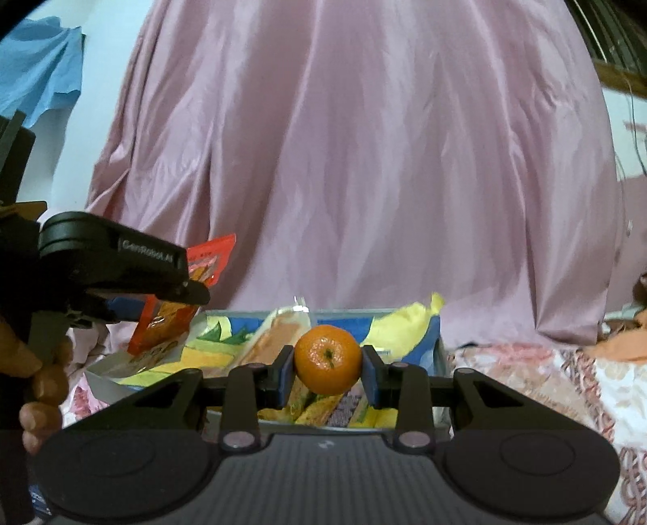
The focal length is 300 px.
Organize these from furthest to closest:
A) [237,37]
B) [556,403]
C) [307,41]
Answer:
[307,41]
[237,37]
[556,403]

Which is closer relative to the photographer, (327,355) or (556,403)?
(327,355)

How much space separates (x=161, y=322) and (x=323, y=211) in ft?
1.212

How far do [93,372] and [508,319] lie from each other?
62.4cm

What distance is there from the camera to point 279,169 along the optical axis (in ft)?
1.812

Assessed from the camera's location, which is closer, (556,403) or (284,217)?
(556,403)

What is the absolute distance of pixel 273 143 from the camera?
1.733 ft

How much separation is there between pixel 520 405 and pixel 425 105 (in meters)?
0.467

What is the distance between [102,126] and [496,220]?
1285 millimetres

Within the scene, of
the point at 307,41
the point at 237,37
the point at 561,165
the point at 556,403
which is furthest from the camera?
the point at 307,41

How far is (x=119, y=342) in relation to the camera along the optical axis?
1.350ft

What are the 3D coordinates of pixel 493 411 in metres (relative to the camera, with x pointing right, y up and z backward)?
(0.041, -0.033, -0.061)

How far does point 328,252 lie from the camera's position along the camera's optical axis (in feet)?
1.666

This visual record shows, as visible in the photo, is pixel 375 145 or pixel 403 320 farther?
pixel 375 145

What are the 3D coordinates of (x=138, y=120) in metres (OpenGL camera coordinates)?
(-0.393, 0.334, -0.467)

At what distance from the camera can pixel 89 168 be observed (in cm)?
82.3

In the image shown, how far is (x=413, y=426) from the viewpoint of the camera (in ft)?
0.198

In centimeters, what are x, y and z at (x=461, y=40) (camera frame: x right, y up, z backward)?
(24.5, 43.7, -37.1)

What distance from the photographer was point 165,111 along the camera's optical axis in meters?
0.490

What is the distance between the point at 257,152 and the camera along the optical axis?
0.495 m

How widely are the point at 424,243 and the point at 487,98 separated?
30.5 cm

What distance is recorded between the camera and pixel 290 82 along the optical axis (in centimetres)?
50.7

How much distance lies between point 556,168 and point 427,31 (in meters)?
0.319
